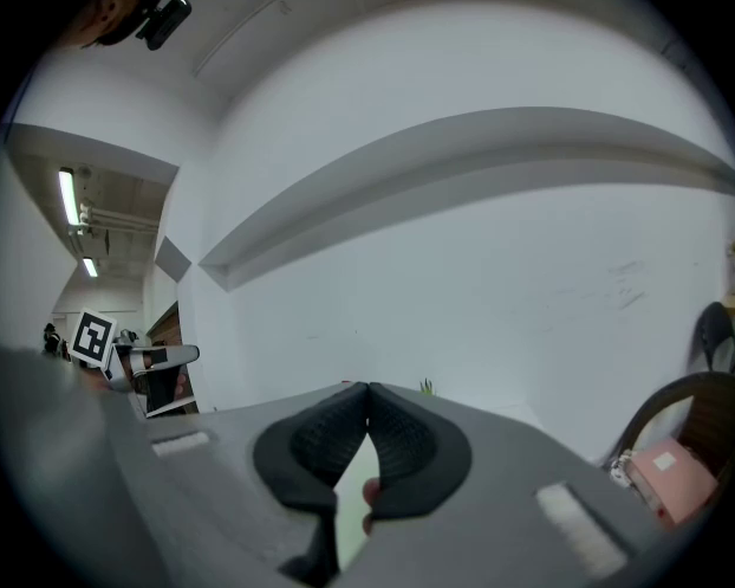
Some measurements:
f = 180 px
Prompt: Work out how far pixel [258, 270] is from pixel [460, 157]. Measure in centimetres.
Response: 90.3 centimeters

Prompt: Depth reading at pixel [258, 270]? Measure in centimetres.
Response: 74.9 centimeters

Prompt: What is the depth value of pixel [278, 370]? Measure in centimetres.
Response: 68.2 centimeters

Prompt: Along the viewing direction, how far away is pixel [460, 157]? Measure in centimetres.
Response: 42.8 centimeters

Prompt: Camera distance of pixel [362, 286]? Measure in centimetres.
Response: 54.5 centimeters

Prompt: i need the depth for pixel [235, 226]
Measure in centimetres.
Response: 56.3 centimeters

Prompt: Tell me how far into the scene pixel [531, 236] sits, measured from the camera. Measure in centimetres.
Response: 36.2 centimeters

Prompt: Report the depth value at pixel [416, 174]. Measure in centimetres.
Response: 48.4 centimeters

